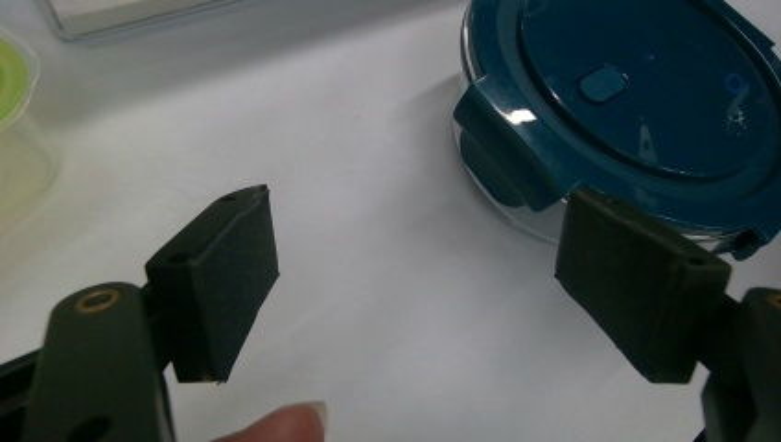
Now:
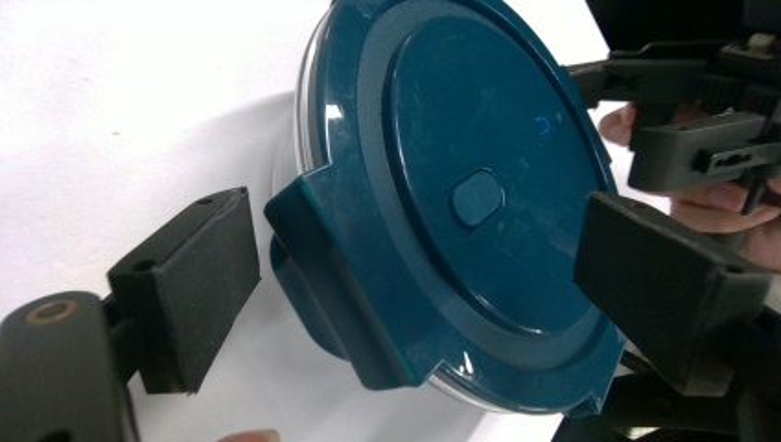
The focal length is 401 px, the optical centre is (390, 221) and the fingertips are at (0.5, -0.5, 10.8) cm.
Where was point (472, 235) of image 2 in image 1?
[601, 108]
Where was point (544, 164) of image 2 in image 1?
[671, 54]
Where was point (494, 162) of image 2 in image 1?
[616, 60]
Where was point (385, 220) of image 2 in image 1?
[530, 102]
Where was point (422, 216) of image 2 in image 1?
[561, 100]
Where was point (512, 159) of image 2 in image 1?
[635, 55]
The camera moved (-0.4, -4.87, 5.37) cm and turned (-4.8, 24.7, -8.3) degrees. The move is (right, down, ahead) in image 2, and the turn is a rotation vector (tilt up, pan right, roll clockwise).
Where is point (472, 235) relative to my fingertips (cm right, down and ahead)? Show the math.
Same point in image 1: (601, 108)
Lens distortion: small
Corrected for the turn = (601, 108) rotated by (4.8, -24.7, 8.3) degrees = (429, 104)
Shift in y = 104 - 235 = -131 px
Pixels from centre = 104 - 221 = -117 px
Depth = (focal length * move down - pixels from centre * move ahead) / shift = (401 * (-4.87) - (-117) * 5.37) / (-131) = (-1952.87 - (-628.29)) / (-131) = -1324.58 / (-131) = 10.1 cm
Right of the camera = (x - centre x) * depth / focal length = (472 - 390) * 10.1 / 401 = 2.1 cm
Down from the camera = (y - centre y) * depth / focal length = (235 - 221) * 10.1 / 401 = 0.4 cm
Offset = (right, down, depth) - fingertips = (2.1, 0.4, 10.1) - (0.5, -0.5, 10.8) = (1.6, 0.9, -0.7) cm
If I closed now, would that point be between the fingertips? yes
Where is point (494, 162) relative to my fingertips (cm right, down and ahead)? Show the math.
Same point in image 1: (616, 60)
Lens distortion: small
Corrected for the turn = (616, 60) rotated by (4.8, -24.7, 8.3) degrees = (447, 64)
Shift in y = 64 - 162 = -98 px
Pixels from centre = 64 - 221 = -157 px
Depth = (focal length * move down - pixels from centre * move ahead) / shift = (401 * (-4.87) - (-157) * 5.37) / (-98) = (-1952.87 - (-843.09)) / (-98) = -1109.78 / (-98) = 11.3 cm
Right of the camera = (x - centre x) * depth / focal length = (494 - 390) * 11.3 / 401 = 2.9 cm
Down from the camera = (y - centre y) * depth / focal length = (162 - 221) * 11.3 / 401 = -1.7 cm
Offset = (right, down, depth) - fingertips = (2.9, -1.7, 11.3) - (0.5, -0.5, 10.8) = (2.4, -1.2, 0.5) cm
If I closed now, would that point be between the fingertips? maybe
